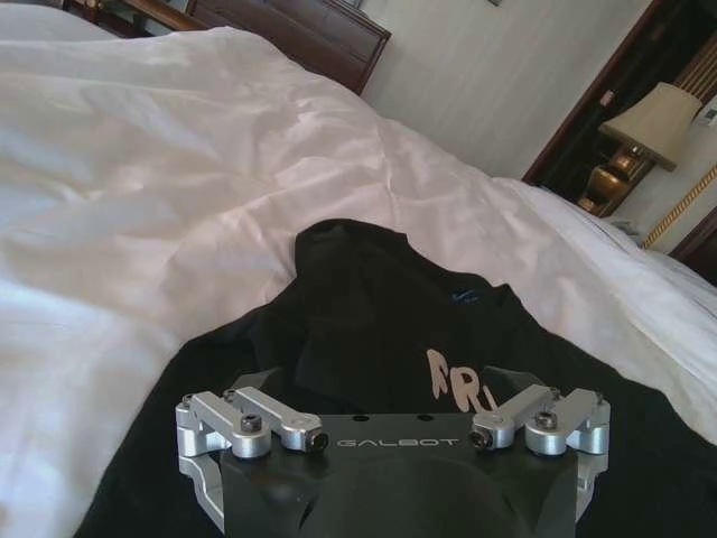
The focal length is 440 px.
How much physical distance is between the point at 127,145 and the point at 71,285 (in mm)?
215

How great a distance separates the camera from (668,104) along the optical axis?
2118mm

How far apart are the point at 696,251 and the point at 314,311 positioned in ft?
7.392

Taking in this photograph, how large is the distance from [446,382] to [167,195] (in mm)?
285

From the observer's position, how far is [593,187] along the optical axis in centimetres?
238.8

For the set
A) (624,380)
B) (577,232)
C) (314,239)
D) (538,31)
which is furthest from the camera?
(538,31)

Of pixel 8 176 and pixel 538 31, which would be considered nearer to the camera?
pixel 8 176

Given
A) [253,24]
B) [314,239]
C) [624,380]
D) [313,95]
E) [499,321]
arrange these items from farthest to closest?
[253,24] > [313,95] > [624,380] > [499,321] > [314,239]

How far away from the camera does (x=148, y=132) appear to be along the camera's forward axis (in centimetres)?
46.1

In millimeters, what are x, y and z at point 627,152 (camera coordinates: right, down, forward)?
(1413, -648, 2317)

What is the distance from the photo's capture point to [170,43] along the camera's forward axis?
719 millimetres

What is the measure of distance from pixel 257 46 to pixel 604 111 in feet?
9.603

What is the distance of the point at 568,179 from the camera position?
3.468 meters

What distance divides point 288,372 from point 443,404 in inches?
5.58

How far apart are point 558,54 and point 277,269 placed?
3586 millimetres

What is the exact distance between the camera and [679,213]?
2.143 metres

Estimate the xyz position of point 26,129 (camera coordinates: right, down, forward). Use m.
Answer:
(-0.243, -0.106, 0.318)

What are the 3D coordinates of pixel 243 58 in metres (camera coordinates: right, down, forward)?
(-0.285, -0.529, 1.071)

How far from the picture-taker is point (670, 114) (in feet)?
6.943

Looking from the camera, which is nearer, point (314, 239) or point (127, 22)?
point (314, 239)

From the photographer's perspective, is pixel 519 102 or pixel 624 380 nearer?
pixel 624 380

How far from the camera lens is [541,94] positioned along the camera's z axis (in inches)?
130.90

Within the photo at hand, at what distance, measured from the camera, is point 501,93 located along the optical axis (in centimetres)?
331.7
